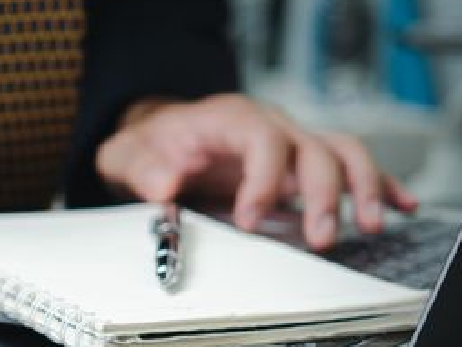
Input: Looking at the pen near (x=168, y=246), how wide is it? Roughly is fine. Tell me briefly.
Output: Somewhere near 10 millimetres.
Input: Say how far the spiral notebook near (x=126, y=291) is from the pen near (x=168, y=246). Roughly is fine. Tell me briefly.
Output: Somewhere around 56 millimetres.
